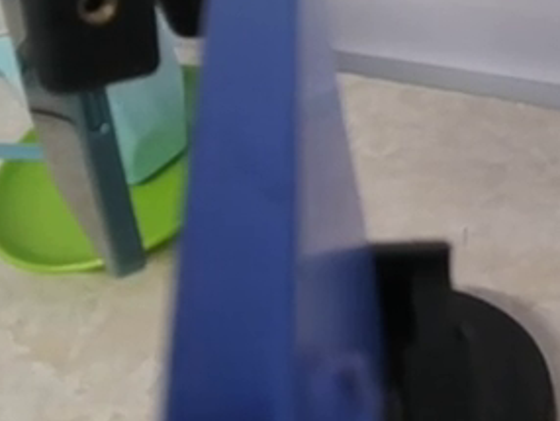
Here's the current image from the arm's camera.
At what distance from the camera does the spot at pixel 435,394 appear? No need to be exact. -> 0.10m.
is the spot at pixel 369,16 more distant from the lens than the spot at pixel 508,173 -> Yes.
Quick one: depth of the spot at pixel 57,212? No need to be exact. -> 0.52m.
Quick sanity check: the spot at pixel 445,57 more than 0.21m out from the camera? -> Yes.
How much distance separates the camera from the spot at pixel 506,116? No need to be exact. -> 0.47m.
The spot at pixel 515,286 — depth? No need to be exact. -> 0.40m.
